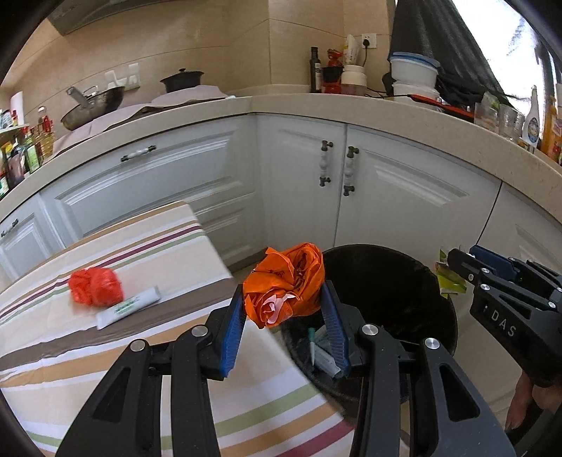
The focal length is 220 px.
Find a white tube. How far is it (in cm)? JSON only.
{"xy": [128, 307], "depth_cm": 17.4}
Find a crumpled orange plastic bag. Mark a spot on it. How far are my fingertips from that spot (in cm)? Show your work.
Where the fingertips would meet: at (283, 292), depth ~ 13.1 cm
Crumpled orange plastic bag: at (286, 281), depth ~ 10.8 cm
Ahead = object depth - fingertip depth = 10.8 - 13.1 = -2.3 cm
Right of the fingertips ~ 0.2 cm
Down from the fingertips ~ -1.2 cm
Straight-line distance = sqrt(ahead**2 + right**2 + down**2) = sqrt((-2.3)**2 + 0.2**2 + (-1.2)**2) = 2.6 cm
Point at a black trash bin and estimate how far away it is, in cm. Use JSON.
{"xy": [403, 281], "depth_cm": 34.6}
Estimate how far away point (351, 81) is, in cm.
67.2
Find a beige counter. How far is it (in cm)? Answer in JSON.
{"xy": [386, 112], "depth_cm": 30.1}
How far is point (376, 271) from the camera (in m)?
0.369
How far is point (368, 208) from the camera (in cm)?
46.3
